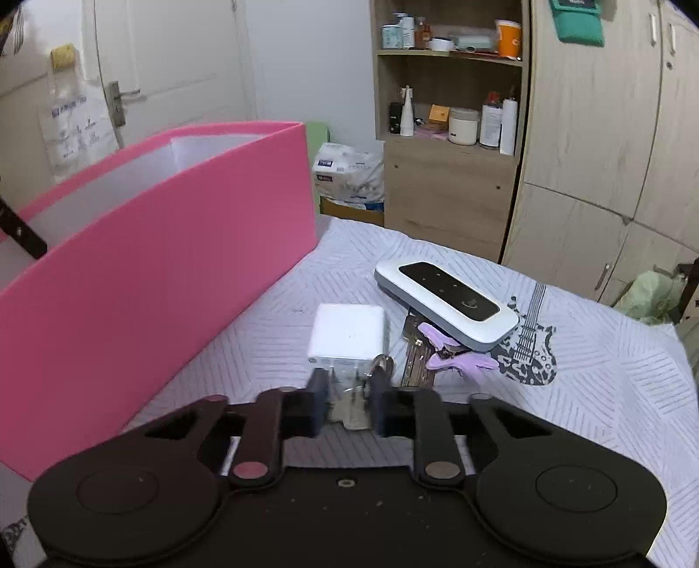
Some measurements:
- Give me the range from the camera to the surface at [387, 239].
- 0.286 meters
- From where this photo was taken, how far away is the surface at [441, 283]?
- 0.222 meters
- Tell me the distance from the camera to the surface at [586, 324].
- 0.197 meters
